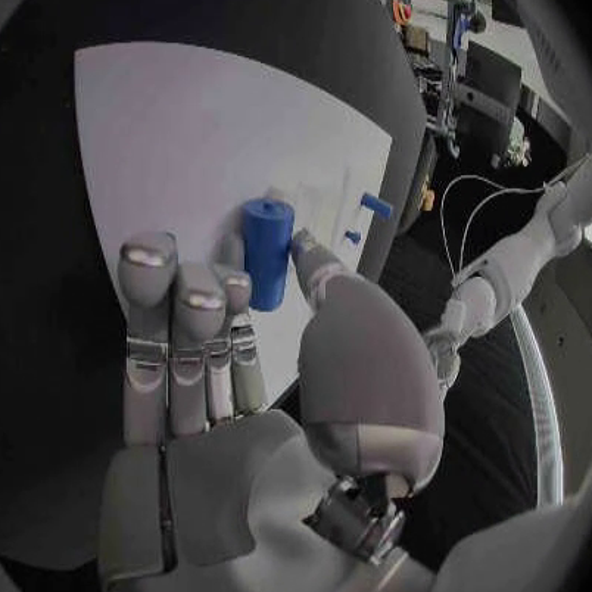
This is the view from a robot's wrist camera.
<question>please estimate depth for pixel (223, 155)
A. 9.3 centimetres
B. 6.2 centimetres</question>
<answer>A</answer>
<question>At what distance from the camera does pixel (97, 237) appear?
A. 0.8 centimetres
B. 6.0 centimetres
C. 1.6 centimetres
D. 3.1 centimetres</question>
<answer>B</answer>
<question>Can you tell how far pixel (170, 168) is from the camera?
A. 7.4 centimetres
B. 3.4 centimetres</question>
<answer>A</answer>
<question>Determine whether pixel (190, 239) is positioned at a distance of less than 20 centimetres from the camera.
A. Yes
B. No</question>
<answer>A</answer>
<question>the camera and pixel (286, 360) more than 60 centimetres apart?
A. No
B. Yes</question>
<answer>A</answer>
